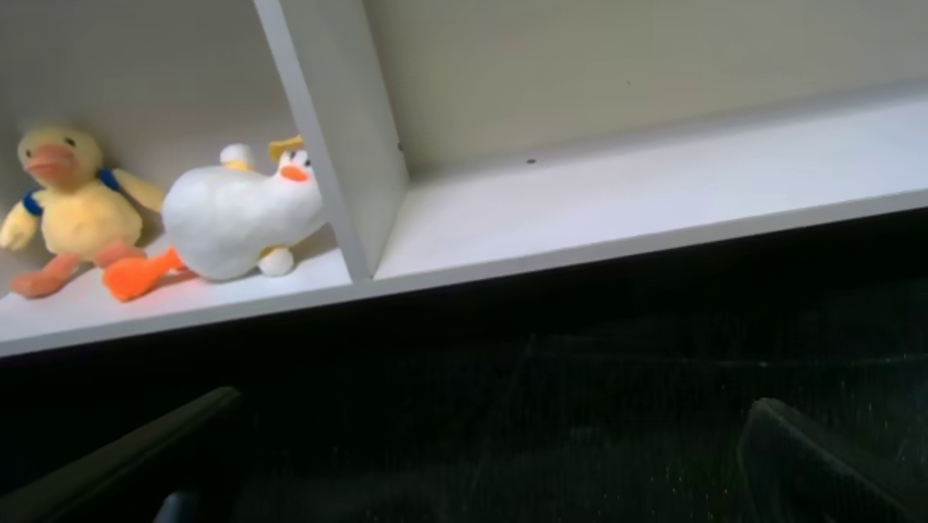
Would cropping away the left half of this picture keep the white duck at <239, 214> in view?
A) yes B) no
B

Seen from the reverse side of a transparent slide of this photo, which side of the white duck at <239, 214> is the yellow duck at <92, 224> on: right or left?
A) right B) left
A

